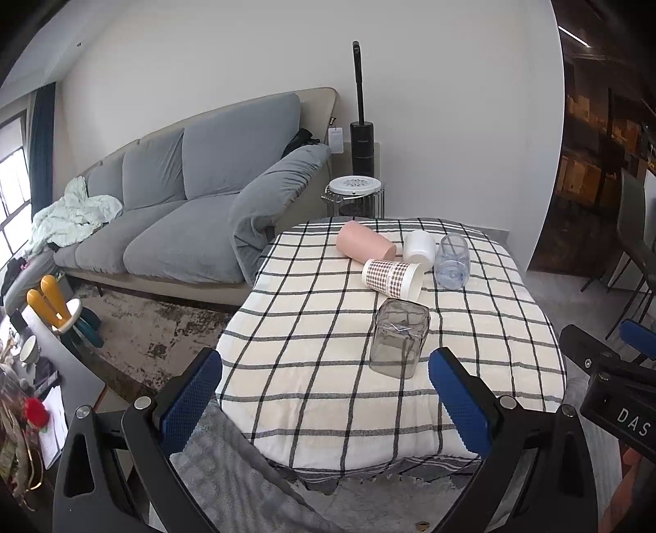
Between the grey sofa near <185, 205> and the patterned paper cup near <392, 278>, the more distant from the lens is the grey sofa.
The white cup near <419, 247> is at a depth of 0.440 meters.
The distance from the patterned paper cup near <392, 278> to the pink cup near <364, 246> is 0.104 meters.
